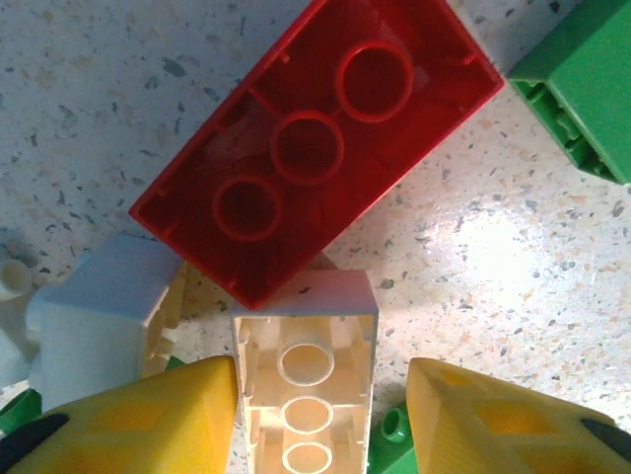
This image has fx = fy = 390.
Query: Suppose the upside-down cream brick seen at 307,341 stays put and the green brick seen at 582,99 is blown away from it. Would the green brick seen at 582,99 drift to the right in the photo?
Result: yes
Query: Does the upside-down cream brick seen at 307,341 sit sideways between the white brick seen at 109,316 and the image's left edge?
Result: no
Query: If this photo were rotated 180 degrees, which would then sit nearer the bottom edge, the green brick seen at 582,99 or the upside-down cream brick seen at 307,341?
Result: the green brick
Query: If the red brick seen at 315,148 slides left in the image, does the sideways gap between it and the white brick seen at 109,316 get smaller?
Result: yes
Query: Scanning the photo from top to bottom, which of the green brick seen at 582,99 or the upside-down cream brick seen at 307,341 would you reach first?
Result: the green brick
Query: Horizontally in the camera view, the space between the green brick seen at 582,99 and the red brick seen at 315,148 lies on which side of the green brick seen at 582,99, left or right?
Result: left
